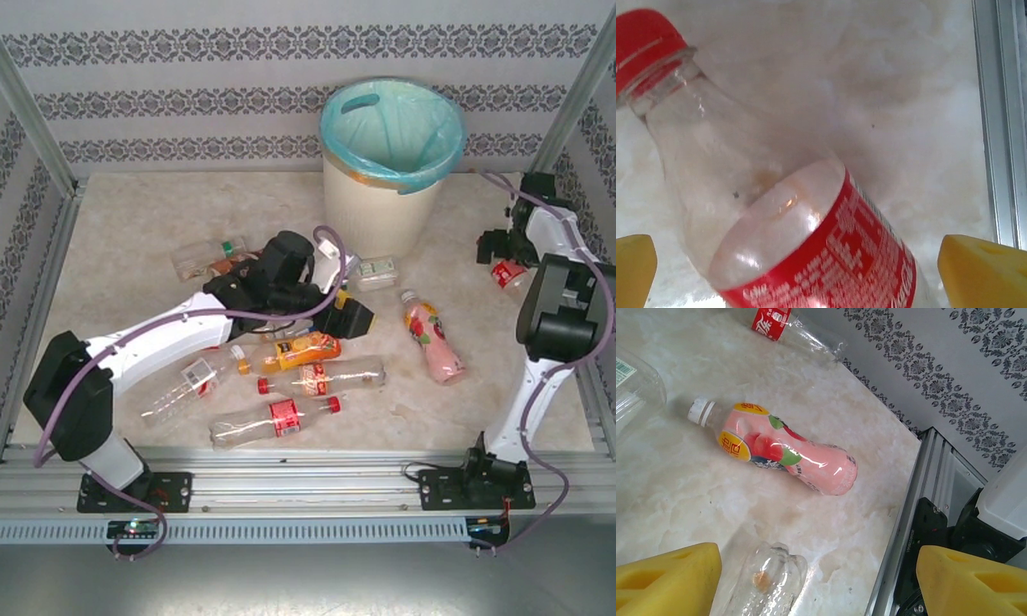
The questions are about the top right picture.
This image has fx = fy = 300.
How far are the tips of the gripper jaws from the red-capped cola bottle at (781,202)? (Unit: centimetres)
1.7

